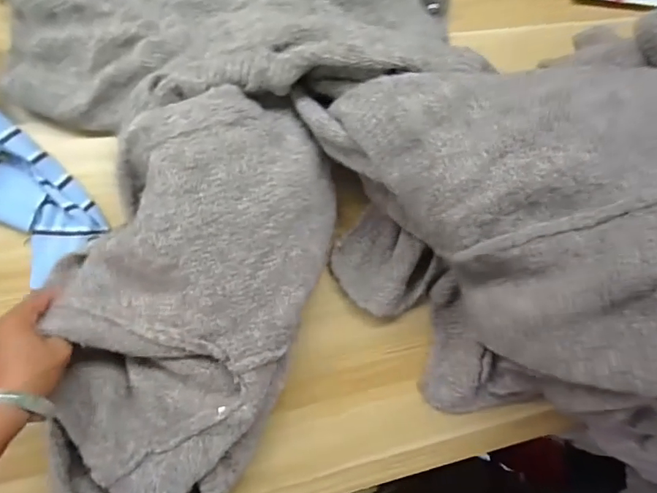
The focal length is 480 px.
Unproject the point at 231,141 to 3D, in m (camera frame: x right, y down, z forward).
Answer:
(-0.094, -0.101, 0.456)

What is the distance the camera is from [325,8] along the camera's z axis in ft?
1.84

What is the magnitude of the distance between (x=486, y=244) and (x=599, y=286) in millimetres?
103

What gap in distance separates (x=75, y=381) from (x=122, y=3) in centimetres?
42.5

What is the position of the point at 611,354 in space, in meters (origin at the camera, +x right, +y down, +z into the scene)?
(0.264, 0.101, 0.456)

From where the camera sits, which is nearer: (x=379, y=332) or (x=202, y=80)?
(x=202, y=80)

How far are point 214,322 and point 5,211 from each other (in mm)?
259

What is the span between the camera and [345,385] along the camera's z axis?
59.6 centimetres

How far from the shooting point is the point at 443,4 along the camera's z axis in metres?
0.62

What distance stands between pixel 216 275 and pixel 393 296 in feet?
0.71

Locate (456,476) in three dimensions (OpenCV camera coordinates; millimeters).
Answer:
(277, 504, 1049)

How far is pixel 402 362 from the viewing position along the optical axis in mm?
597

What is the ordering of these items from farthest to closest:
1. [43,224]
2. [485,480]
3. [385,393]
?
[485,480]
[385,393]
[43,224]

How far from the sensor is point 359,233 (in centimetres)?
59.1

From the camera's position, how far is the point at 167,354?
18.18 inches

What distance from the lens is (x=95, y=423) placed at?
44.5 cm

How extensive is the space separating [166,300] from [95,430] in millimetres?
138

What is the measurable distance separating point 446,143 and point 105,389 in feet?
1.35

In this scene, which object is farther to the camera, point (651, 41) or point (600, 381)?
point (651, 41)

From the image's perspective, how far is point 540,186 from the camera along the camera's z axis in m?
0.45

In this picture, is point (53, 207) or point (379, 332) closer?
point (53, 207)

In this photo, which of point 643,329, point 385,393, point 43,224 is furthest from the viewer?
point 385,393

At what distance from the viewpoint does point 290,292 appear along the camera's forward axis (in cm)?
49.0
